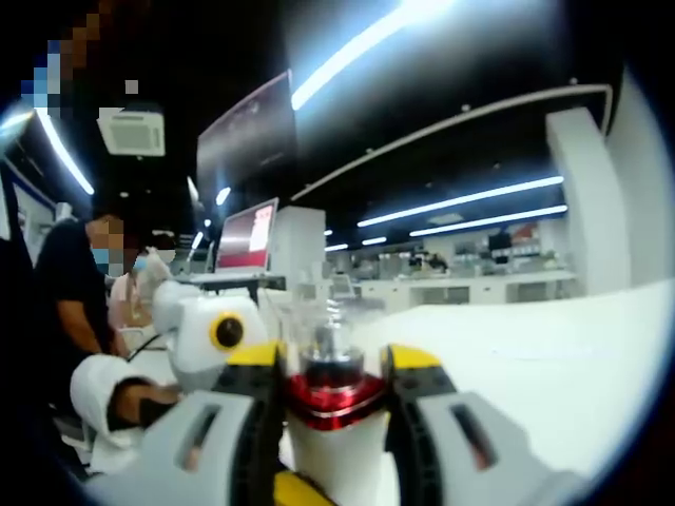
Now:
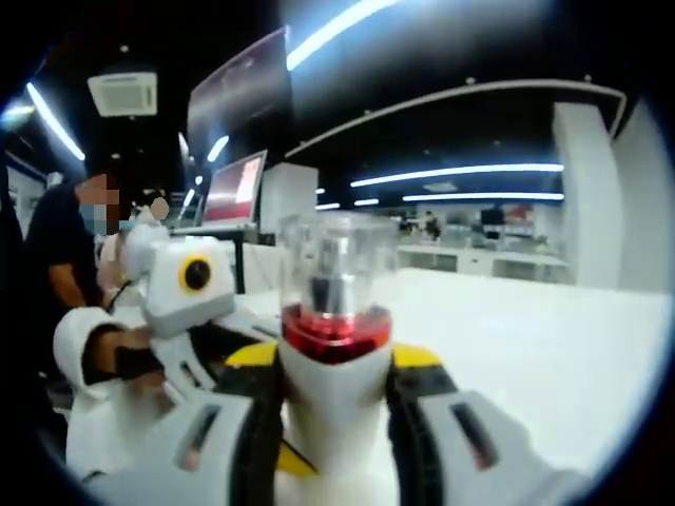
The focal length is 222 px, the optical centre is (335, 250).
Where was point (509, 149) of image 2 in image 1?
[509, 170]
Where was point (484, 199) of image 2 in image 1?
[490, 224]
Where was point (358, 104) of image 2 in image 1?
[360, 143]
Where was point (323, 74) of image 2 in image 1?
[324, 115]
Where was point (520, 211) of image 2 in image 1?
[526, 230]
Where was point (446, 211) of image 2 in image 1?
[453, 242]
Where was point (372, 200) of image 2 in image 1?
[380, 239]
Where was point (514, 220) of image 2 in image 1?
[521, 241]
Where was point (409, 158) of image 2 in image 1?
[413, 193]
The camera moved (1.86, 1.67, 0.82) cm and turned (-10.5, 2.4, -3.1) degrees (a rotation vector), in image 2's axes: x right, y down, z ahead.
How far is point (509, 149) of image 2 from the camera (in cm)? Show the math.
In image 1: (509, 170)
Lens distortion: too large to triangulate
Depth by eye ≈ 279.7 cm
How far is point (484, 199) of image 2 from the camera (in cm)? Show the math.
In image 1: (490, 224)
Lens distortion: too large to triangulate
Depth by eye ≈ 420.2 cm
